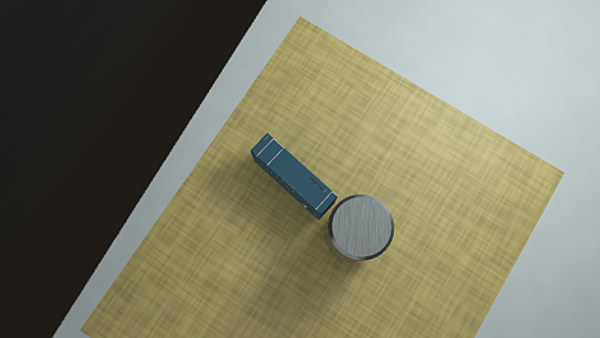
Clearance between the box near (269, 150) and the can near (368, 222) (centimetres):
0.7 cm
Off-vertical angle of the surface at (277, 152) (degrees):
90 deg
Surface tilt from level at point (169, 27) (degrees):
90 deg
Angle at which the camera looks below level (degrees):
78 deg
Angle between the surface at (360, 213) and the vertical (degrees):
90 deg
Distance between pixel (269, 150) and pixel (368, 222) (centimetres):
15.4 cm
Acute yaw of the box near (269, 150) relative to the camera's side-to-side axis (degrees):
43 deg
